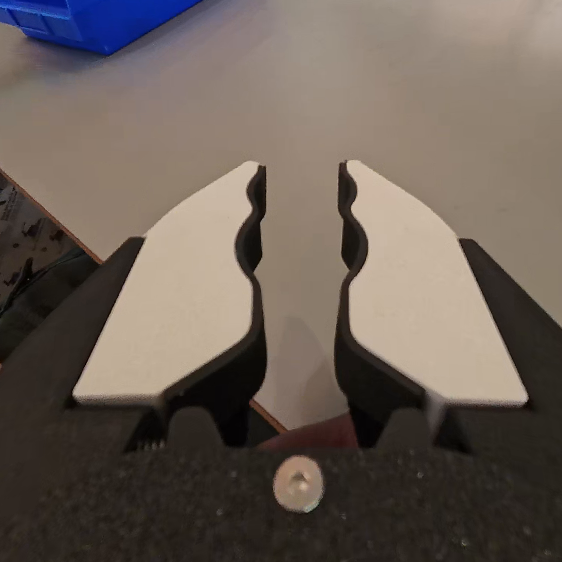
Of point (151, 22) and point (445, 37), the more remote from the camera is point (151, 22).
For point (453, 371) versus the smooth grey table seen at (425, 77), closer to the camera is point (453, 371).
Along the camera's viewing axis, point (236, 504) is 5.4 centimeters out.
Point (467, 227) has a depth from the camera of 20.2 centimeters.
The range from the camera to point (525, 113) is 23.7 centimeters.
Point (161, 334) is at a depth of 7.6 centimeters.
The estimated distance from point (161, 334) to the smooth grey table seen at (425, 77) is 29.0 centimeters.
